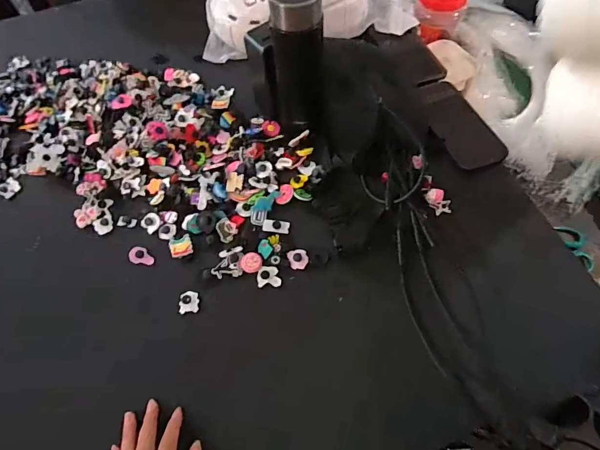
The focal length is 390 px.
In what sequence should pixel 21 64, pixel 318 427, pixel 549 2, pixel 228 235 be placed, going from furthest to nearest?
1. pixel 21 64
2. pixel 228 235
3. pixel 318 427
4. pixel 549 2

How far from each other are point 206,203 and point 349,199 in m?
0.192

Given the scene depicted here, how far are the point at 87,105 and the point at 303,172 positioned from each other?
371mm

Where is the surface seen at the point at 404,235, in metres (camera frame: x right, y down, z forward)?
(0.131, 0.014, 0.491)

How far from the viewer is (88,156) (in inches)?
22.76

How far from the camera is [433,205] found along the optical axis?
52.2 centimetres

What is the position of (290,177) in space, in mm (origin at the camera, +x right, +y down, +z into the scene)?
(-13, -67, 557)

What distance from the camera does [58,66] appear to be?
0.692 metres

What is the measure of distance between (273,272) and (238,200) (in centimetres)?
11.6

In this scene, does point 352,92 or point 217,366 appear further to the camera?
point 352,92

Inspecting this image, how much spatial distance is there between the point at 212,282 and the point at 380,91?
1.118 ft

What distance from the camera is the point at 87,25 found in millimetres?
805

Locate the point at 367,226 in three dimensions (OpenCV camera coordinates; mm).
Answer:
(85, 2, 490)

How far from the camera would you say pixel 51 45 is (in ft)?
2.566

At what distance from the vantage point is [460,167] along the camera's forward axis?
531mm

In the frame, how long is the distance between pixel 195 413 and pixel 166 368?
6.1cm

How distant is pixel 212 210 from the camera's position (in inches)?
20.65

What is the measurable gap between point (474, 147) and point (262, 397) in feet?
1.413

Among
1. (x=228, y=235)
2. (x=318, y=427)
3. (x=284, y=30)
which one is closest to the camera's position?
(x=318, y=427)

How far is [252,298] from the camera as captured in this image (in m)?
0.477

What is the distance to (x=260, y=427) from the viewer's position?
415mm

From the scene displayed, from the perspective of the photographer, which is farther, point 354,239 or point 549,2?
point 354,239

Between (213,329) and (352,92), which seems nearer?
(213,329)
